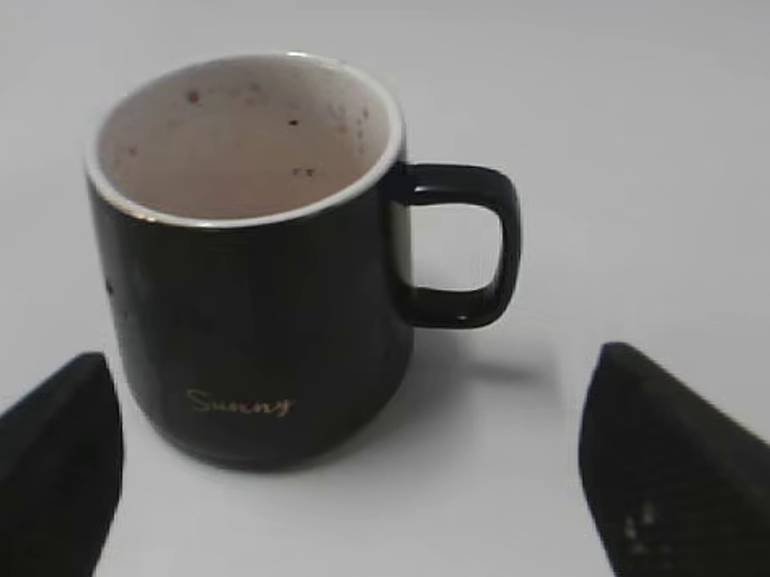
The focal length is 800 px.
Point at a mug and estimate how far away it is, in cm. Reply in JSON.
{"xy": [250, 312], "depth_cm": 18.6}
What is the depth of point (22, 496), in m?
0.088
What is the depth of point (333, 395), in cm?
21.2
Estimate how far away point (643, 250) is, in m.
0.295
